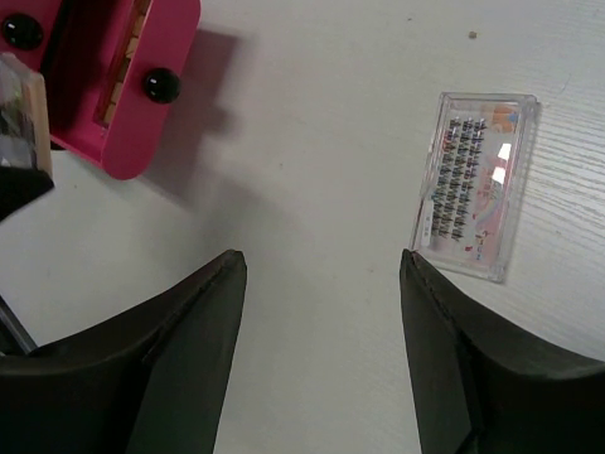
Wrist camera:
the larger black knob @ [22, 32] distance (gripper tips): 40.7 centimetres.
